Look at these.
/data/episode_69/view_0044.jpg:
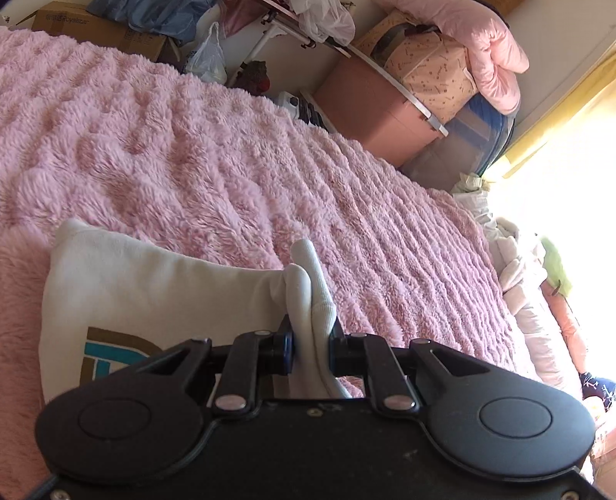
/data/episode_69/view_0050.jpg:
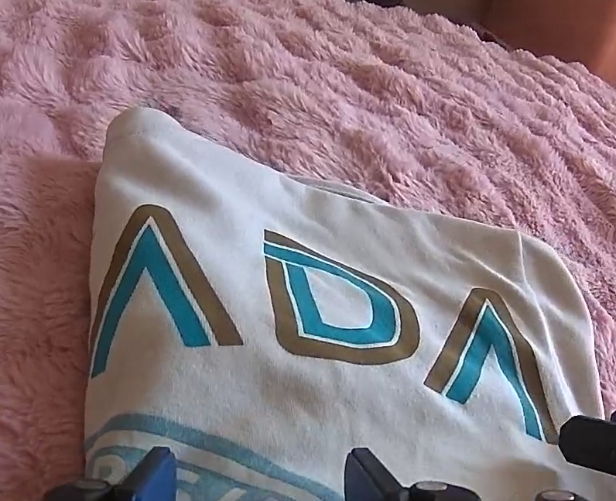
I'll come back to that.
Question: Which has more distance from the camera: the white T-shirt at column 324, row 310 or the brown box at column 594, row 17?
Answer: brown box

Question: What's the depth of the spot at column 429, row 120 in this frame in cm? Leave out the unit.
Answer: 45.4

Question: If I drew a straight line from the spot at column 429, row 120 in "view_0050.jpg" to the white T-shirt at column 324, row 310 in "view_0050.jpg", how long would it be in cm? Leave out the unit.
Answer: 29.6

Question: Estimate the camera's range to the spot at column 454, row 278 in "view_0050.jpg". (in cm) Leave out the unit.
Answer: 25.4

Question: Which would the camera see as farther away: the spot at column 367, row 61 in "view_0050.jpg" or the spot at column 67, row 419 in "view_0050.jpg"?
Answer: spot at column 367, row 61 in "view_0050.jpg"

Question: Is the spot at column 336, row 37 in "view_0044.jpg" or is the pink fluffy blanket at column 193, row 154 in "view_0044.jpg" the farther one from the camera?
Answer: spot at column 336, row 37 in "view_0044.jpg"

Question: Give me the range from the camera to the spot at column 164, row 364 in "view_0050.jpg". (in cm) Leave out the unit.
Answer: 16.5

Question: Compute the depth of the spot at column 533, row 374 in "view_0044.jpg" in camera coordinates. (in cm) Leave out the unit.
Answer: 75.9

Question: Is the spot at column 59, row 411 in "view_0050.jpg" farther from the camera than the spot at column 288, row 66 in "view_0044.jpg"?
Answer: No.

